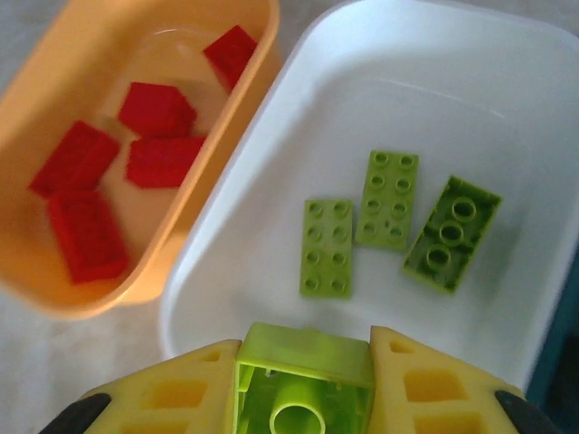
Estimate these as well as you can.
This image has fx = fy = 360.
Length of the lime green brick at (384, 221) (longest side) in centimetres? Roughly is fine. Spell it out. six centimetres
